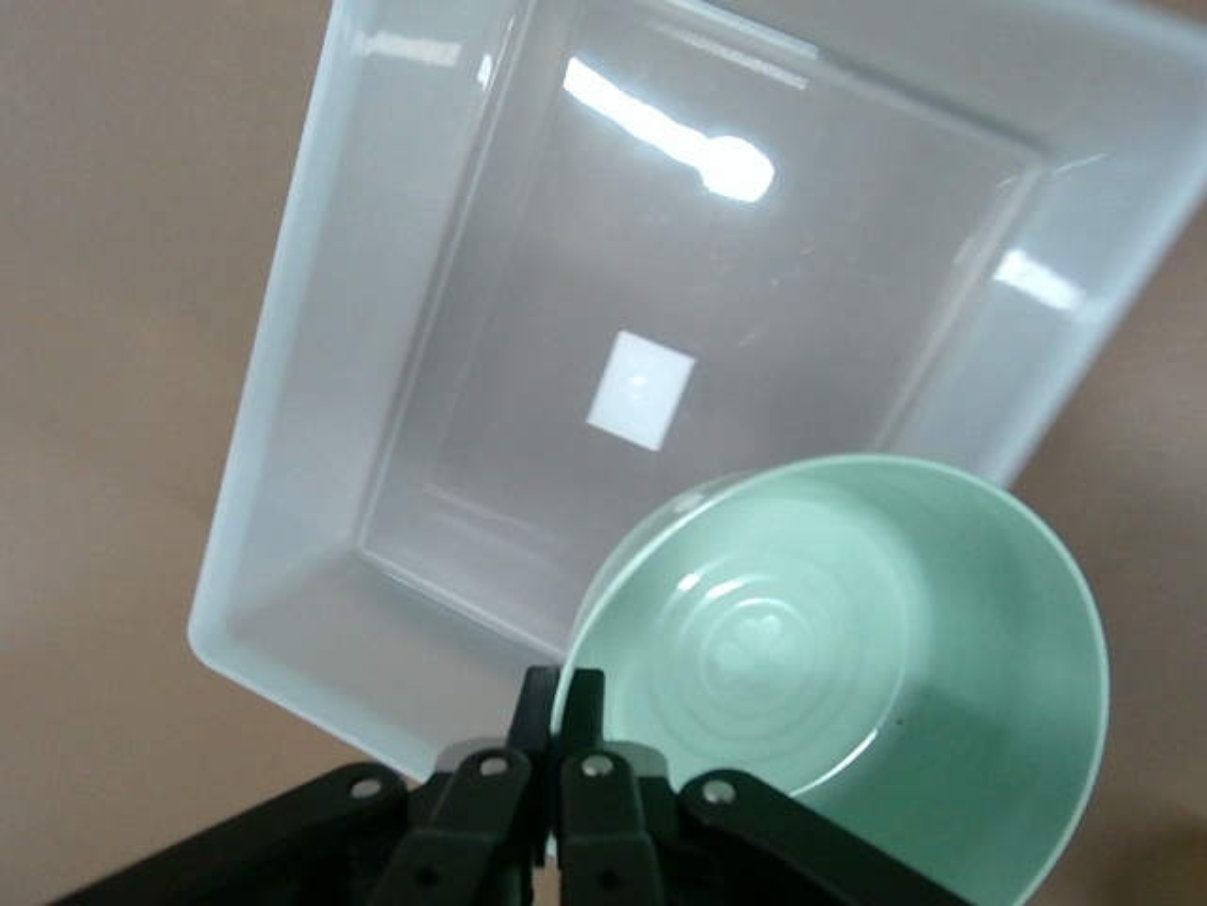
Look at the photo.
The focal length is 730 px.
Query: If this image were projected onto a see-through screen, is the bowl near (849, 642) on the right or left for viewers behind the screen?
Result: left
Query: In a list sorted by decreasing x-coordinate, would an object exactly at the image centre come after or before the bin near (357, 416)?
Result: before
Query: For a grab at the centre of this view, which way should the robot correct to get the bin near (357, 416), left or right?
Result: left
